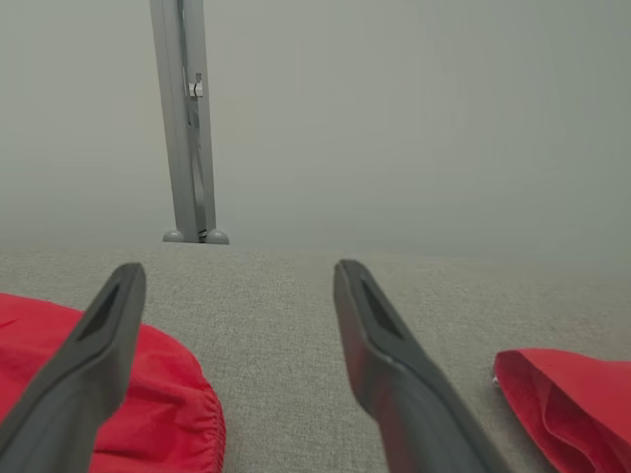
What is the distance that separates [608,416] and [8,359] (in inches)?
12.10

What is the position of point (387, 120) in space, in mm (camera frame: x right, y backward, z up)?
(100, -701, 167)

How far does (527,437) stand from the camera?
0.290 metres

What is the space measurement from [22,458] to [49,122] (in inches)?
31.44

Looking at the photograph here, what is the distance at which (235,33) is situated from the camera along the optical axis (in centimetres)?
65.8

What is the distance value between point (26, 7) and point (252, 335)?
636mm

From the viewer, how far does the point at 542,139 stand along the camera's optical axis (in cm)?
70.0

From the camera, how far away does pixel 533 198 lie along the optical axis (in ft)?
2.430

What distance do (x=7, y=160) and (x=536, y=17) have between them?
0.831m

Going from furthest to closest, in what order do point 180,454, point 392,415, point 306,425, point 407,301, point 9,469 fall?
point 407,301 > point 306,425 > point 180,454 > point 392,415 > point 9,469

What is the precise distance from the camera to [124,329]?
0.275 ft

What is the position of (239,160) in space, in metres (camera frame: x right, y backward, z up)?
(-0.124, -0.747, 0.122)

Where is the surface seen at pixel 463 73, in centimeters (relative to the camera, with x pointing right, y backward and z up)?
(19.4, -66.8, 21.9)

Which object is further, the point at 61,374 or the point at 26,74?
the point at 26,74

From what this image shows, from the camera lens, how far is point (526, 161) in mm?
716

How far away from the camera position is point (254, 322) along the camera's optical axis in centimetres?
36.3

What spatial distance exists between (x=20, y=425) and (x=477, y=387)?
30.7 cm

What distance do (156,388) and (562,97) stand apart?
0.655m

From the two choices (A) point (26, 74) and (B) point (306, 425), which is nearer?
(B) point (306, 425)

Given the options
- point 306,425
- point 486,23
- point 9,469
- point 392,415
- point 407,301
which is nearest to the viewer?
point 9,469

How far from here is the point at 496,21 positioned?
2.090 ft

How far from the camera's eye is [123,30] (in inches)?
25.54

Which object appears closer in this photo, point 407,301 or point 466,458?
point 466,458
